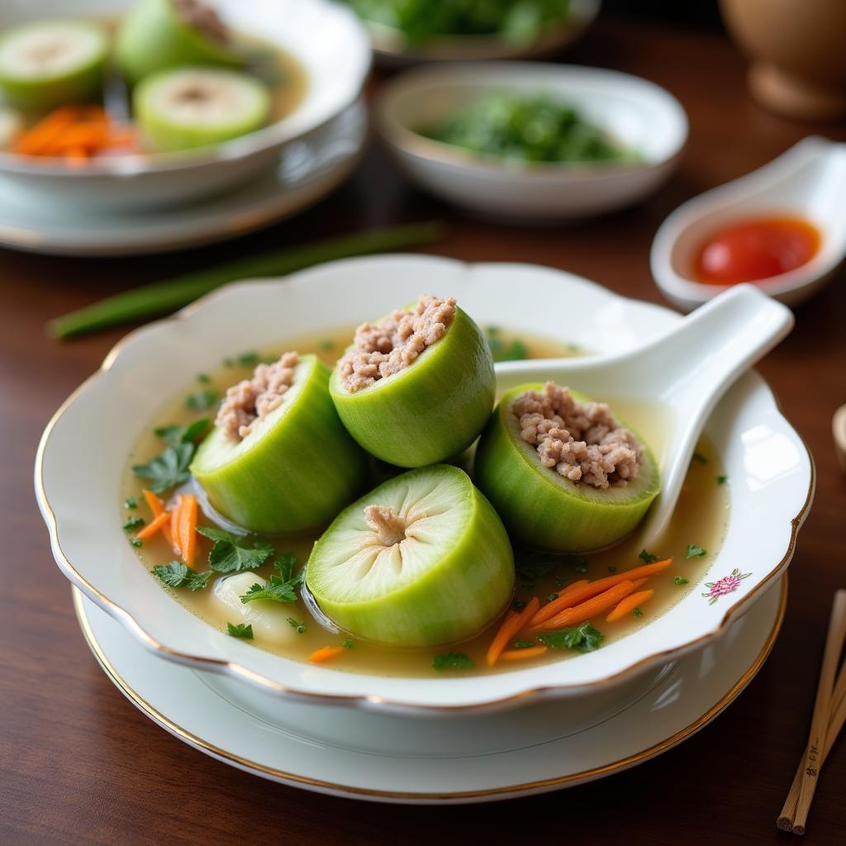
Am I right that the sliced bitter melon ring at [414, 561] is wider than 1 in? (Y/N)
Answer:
Y
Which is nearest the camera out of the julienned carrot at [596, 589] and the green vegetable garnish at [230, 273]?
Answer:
That would be the julienned carrot.
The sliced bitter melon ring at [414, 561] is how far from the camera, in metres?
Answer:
Close to 0.394 m.
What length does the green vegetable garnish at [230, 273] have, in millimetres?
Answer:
Approximately 156 mm.
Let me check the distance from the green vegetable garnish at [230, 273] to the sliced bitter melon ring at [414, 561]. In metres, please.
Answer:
About 0.224 m, straight-line.
